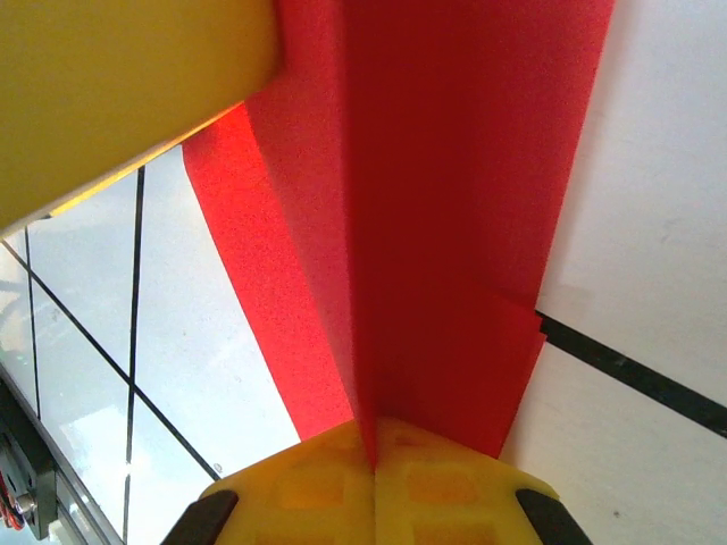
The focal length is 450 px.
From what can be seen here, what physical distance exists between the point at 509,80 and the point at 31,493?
34.0 cm

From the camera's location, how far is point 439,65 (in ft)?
0.228

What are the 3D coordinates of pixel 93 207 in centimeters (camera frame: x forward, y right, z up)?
(16.1, -9.8, 2.5)

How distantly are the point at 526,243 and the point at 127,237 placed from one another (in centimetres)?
13.1

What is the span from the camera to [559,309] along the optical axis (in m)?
0.069

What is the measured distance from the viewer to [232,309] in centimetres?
12.1

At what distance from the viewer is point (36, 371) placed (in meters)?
0.246

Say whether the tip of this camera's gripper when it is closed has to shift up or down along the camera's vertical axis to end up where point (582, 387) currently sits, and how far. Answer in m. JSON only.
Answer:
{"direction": "up", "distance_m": 0.017}

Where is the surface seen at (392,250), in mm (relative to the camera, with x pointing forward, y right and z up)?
(85, 6, 5)

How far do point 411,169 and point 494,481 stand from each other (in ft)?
0.169

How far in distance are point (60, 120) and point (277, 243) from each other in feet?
0.224

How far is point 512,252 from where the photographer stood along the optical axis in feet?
0.239

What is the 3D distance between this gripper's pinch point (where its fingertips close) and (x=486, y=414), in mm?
25

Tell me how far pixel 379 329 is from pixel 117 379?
0.137 metres

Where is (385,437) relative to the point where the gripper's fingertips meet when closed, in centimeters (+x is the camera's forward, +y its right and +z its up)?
(-1.4, 0.2, 0.6)

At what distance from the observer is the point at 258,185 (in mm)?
103

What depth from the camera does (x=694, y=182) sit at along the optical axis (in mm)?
56

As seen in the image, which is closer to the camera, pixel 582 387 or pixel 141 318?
pixel 582 387

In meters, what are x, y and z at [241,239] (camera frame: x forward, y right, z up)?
(0.112, -0.030, 0.010)

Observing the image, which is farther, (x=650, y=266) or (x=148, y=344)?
(x=148, y=344)

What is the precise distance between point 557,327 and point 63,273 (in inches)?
7.95

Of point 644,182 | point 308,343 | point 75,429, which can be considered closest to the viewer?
point 644,182

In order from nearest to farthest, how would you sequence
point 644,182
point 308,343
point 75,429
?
point 644,182 < point 308,343 < point 75,429

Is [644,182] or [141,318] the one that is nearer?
[644,182]

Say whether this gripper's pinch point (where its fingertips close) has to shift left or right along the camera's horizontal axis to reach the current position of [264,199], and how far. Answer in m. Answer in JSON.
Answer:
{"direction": "left", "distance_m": 0.025}

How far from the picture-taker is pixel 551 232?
0.222 feet

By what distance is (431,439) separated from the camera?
7.9 centimetres
